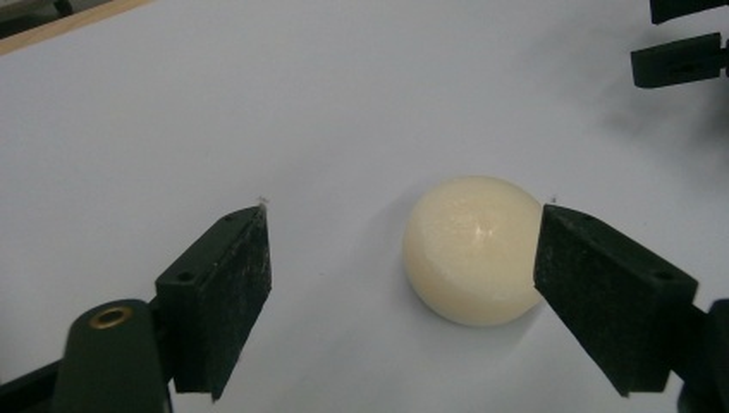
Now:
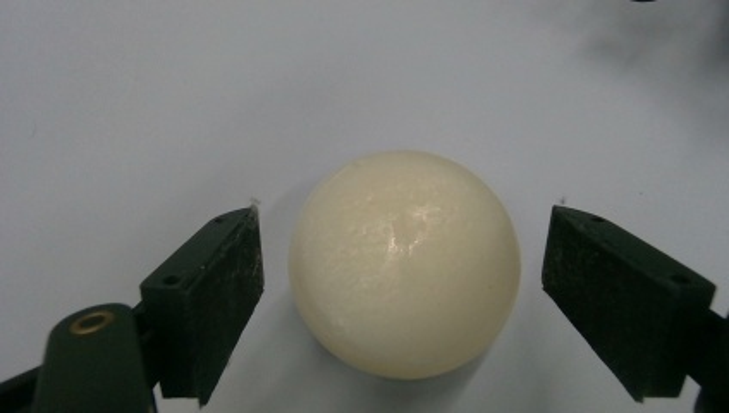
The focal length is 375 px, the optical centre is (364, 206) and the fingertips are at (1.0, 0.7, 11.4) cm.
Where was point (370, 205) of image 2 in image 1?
[462, 205]
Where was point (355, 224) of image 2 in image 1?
[454, 216]
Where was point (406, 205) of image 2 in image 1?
[486, 206]
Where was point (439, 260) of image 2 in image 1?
[509, 240]
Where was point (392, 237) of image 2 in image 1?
[478, 224]
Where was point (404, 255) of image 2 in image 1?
[486, 236]
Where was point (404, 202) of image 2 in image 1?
[484, 204]
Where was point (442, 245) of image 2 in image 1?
[510, 231]
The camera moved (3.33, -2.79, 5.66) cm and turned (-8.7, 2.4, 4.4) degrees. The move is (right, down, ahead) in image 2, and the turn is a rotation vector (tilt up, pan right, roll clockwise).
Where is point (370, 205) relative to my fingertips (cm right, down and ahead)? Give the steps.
Same point in image 1: (462, 205)
Lens distortion: small
Without the rotation = (462, 205) rotated by (8.7, -2.4, -4.4) degrees = (444, 141)
Disparity in x = 444 − 370 = 74 px
Pixels from centre = 444 − 364 = 80 px
Depth = (focal length × move right − pixels from centre × move ahead) / disparity = (375 × 3.33 − 80 × 5.66) / 74 = (1248.75 − 452.8) / 74 = 795.95 / 74 = 10.8 cm
Right of the camera = (x − centre x) × depth / focal length = (370 − 364) × 10.8 / 375 = 0.2 cm
Down from the camera = (y − centre y) × depth / focal length = (205 − 206) × 10.8 / 375 = 0.0 cm
Offset = (right, down, depth) − fingertips = (0.2, 0.0, 10.8) − (1.0, 0.7, 11.4) = (-0.8, -0.7, -0.6) cm
If I closed now, would that point be between the fingertips? yes
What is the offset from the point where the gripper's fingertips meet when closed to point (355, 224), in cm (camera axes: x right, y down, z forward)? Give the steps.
Same point in image 1: (454, 216)
Lens distortion: small
Without the rotation = (454, 216) rotated by (8.7, -2.4, -4.4) degrees = (437, 153)
Disparity in x = 437 − 355 = 82 px
Pixels from centre = 437 − 364 = 73 px
Depth = (focal length × move right − pixels from centre × move ahead) / disparity = (375 × 3.33 − 73 × 5.66) / 82 = (1248.75 − 413.18) / 82 = 835.57 / 82 = 10.2 cm
Right of the camera = (x − centre x) × depth / focal length = (355 − 364) × 10.2 / 375 = -0.2 cm
Down from the camera = (y − centre y) × depth / focal length = (224 − 206) × 10.2 / 375 = 0.5 cm
Offset = (right, down, depth) − fingertips = (-0.2, 0.5, 10.2) − (1.0, 0.7, 11.4) = (-1.2, -0.2, -1.2) cm
If I closed now, would that point be between the fingertips? yes
